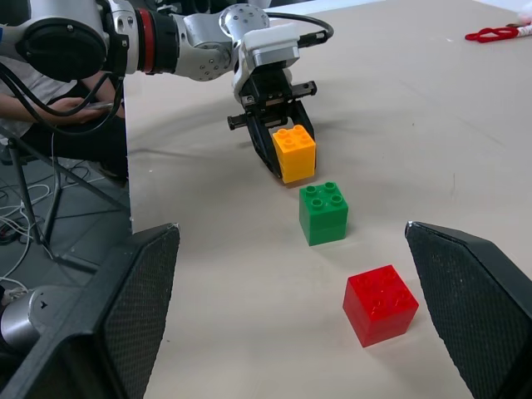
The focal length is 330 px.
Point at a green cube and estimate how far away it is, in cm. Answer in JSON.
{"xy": [324, 208], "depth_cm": 24.5}
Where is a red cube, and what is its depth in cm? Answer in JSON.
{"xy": [381, 307], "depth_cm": 18.4}
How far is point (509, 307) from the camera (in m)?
0.061
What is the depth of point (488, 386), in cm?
6.7
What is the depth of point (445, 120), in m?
0.379
